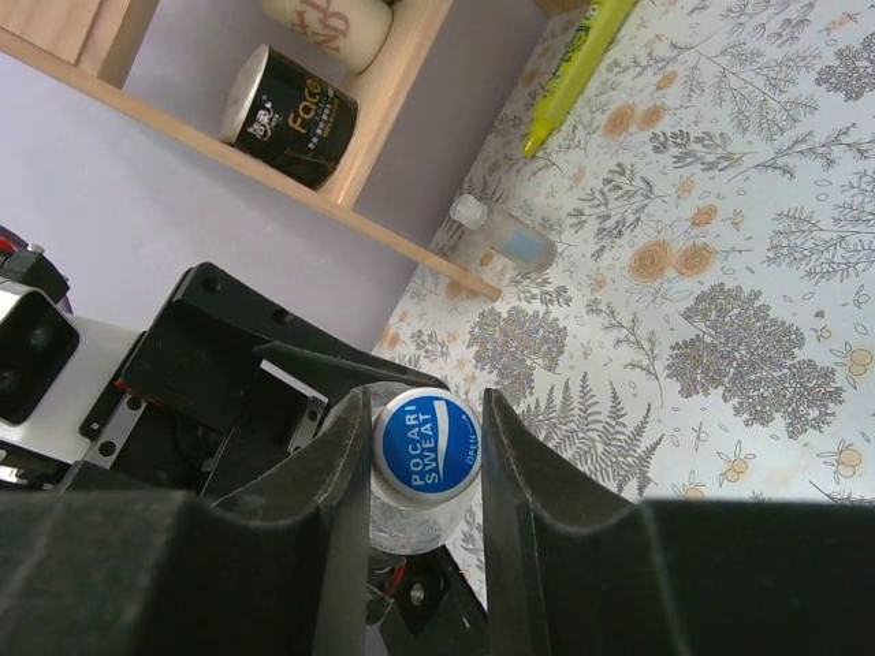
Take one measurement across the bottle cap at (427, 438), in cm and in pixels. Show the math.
Real span ≈ 2.8 cm
Endpoints: (427, 388), (427, 506)
Span in pixels = 506 - 388 = 118 px
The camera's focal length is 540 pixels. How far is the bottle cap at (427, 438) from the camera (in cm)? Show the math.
Distance from the camera = focal length * real span / span in pixels = 540 * 2.8 / 118 = 12.8 cm
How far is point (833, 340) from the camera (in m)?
0.329
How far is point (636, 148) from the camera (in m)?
0.519
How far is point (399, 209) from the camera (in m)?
0.760
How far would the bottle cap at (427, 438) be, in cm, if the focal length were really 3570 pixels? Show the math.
Distance from the camera = focal length * real span / span in pixels = 3570 * 2.8 / 118 = 84.7 cm
